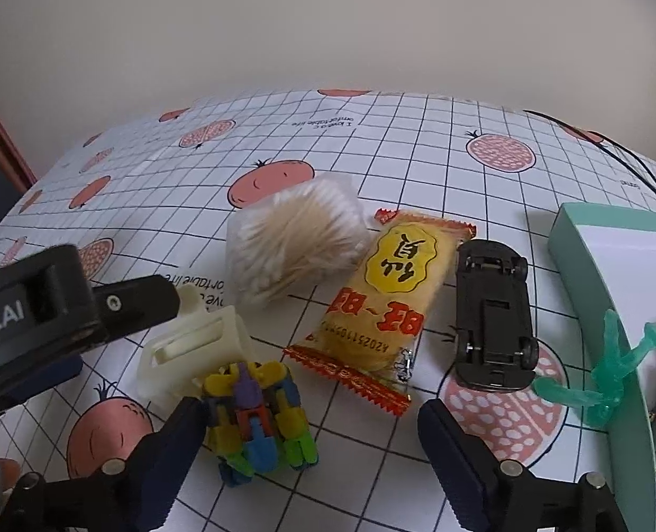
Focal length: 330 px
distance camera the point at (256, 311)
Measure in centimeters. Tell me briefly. Roughly 16.8 cm.
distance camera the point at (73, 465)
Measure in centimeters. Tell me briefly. Roughly 11.5 cm.
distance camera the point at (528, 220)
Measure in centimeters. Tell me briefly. Roughly 18.6 cm.
